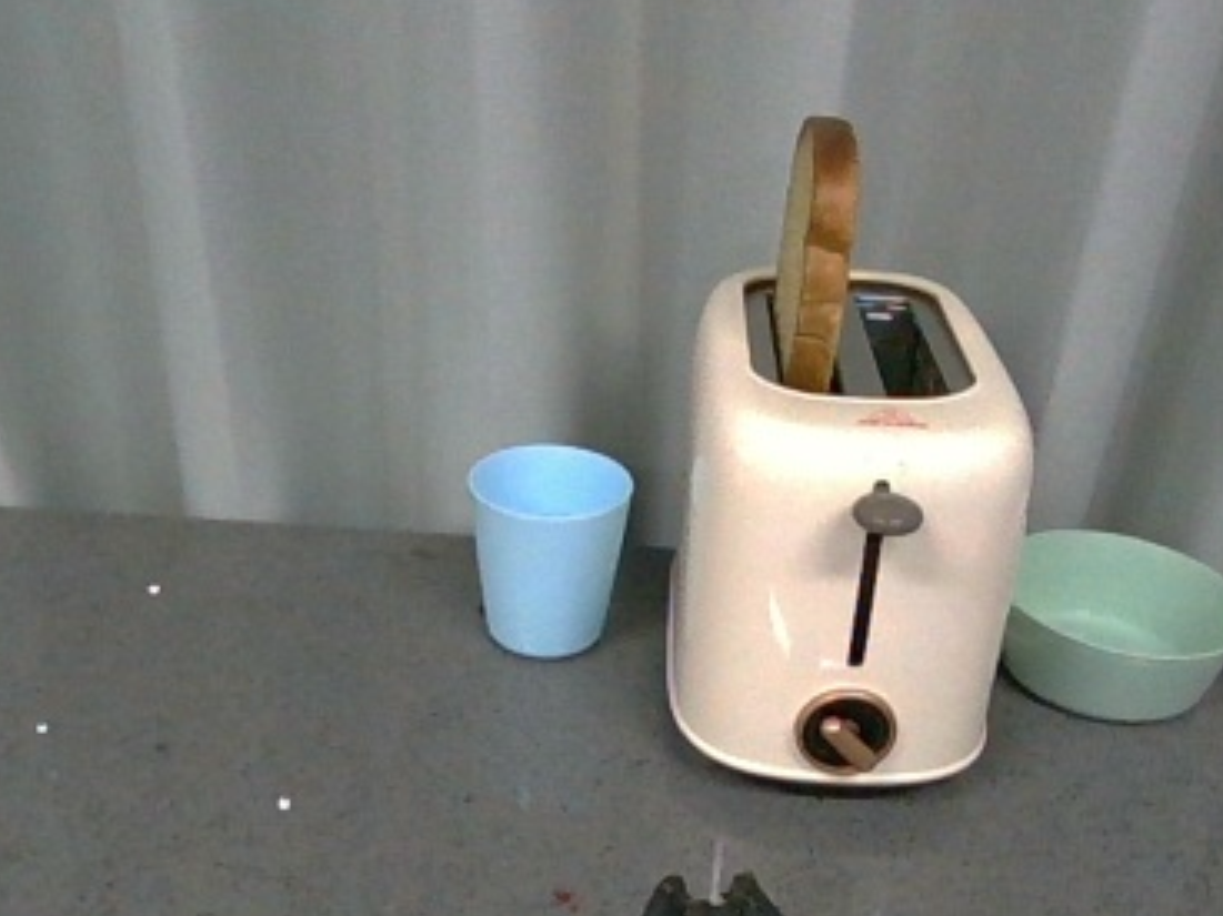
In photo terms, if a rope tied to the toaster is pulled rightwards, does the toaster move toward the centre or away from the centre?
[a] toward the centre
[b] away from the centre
b
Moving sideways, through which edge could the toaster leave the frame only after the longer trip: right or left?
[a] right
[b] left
b
